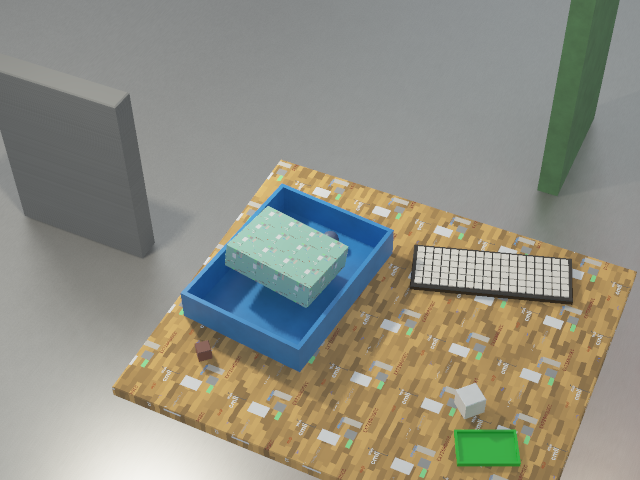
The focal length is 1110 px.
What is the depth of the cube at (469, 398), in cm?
222.0
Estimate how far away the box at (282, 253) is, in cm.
242.5
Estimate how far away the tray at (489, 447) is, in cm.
218.5
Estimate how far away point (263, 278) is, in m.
2.394
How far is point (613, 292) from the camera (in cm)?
246.7
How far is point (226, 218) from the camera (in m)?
3.743
